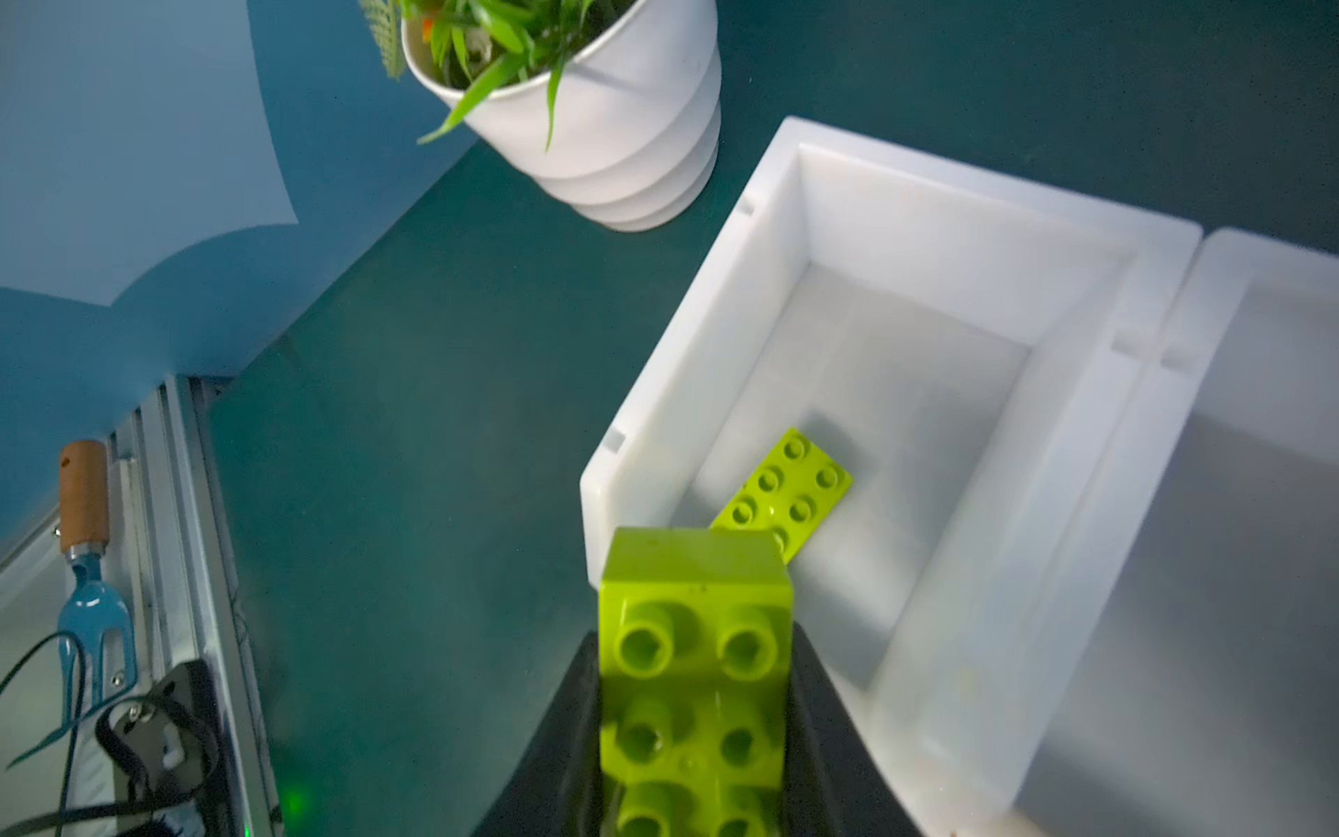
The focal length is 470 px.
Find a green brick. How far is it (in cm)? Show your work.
Pixel: (788, 498)
Endpoints: (751, 475), (816, 528)
Size in pixels = sqrt((816 - 751)^2 + (528 - 475)^2) = 84 px
Real size ≈ 3.2 cm
Depth = focal length * real size / size in pixels = 470 * 3.2 / 84 = 17.9 cm
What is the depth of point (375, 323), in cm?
32.6
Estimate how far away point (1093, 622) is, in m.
0.11
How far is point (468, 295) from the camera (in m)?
0.30
